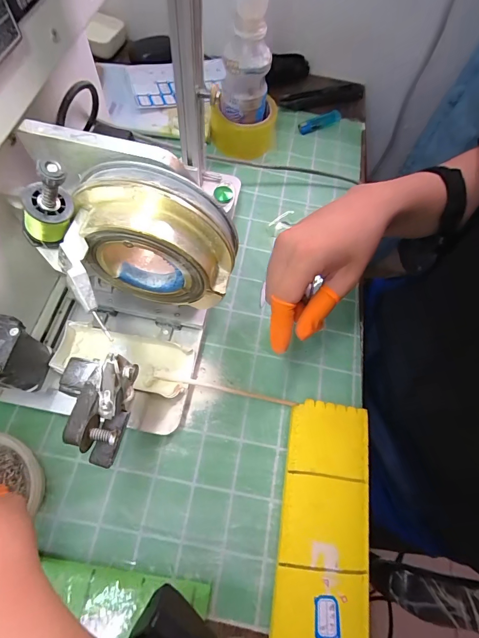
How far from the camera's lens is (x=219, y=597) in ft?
0.907

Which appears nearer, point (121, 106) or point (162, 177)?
point (162, 177)

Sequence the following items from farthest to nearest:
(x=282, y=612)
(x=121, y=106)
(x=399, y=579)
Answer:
(x=121, y=106) → (x=399, y=579) → (x=282, y=612)

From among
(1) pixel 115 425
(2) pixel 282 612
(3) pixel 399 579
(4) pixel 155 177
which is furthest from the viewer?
(3) pixel 399 579

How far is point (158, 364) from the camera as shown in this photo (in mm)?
332

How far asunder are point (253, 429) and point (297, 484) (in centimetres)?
6.6

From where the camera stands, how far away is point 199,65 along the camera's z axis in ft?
1.020

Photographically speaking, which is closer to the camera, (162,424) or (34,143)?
(34,143)

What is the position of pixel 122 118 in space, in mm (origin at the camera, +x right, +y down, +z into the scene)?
(-175, -302, 482)

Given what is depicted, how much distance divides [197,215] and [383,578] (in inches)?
16.15

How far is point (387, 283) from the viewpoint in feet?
1.256

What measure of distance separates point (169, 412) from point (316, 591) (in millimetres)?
200

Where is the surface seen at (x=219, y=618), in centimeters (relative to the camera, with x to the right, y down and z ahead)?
(-1.7, 25.5, 27.2)

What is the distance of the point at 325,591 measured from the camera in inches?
10.80

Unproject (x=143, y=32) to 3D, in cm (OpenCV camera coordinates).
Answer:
(-19.9, -59.2, 66.2)

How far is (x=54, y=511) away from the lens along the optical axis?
0.955ft

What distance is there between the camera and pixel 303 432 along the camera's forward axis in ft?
1.072

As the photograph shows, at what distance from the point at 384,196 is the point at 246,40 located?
0.264m

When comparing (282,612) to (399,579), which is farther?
(399,579)

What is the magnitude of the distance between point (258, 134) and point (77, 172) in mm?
334

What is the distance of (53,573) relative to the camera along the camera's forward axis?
263 millimetres

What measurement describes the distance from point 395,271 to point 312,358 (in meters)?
0.143

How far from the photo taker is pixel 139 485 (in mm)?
306
